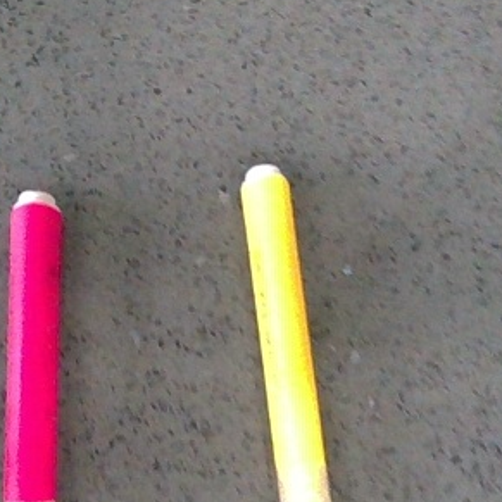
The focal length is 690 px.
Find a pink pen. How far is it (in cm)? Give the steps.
Location: (35, 216)
Endpoints: (5, 410), (57, 411)
Span in pixels = sqrt((57 - 5)^2 + (411 - 410)^2) = 52 px
Real span ≈ 1.5 cm
Distance from the camera = focal length * real span / span in pixels = 690 * 1.5 / 52 = 19.9 cm
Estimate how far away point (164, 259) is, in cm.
22.3
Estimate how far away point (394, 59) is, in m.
0.24
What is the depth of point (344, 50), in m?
0.24
